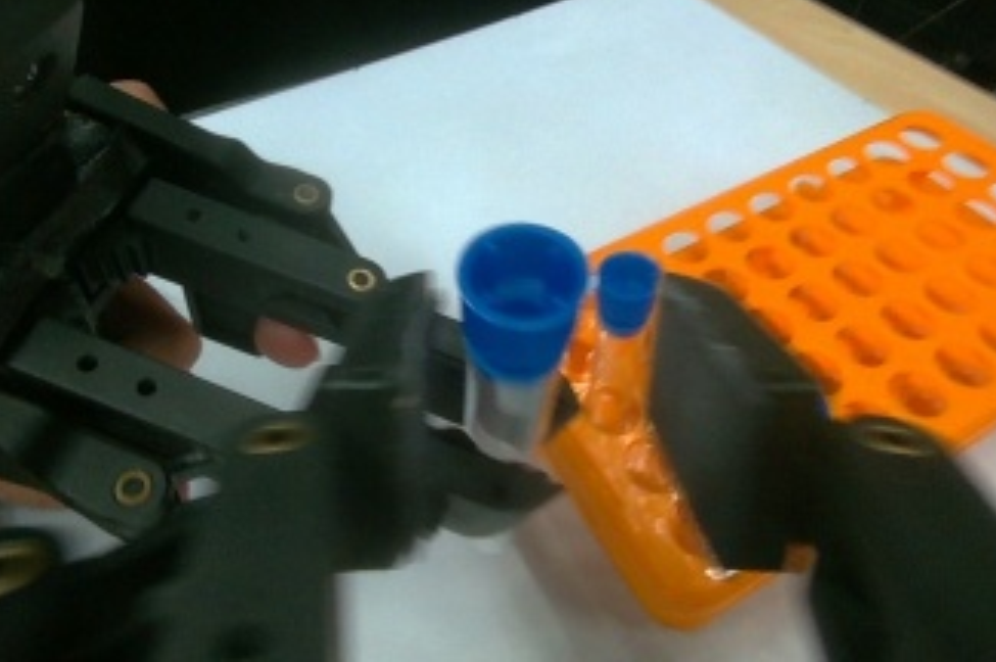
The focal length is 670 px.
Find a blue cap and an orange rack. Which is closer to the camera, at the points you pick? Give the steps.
Blue cap: pixel (629, 271), depth ≈ 16.8 cm
Orange rack: pixel (923, 265), depth ≈ 25.1 cm
Compare the depths: 16.8 < 25.1
Answer: blue cap
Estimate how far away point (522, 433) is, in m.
0.13
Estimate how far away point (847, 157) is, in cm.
29.3
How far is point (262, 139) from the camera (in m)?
0.40
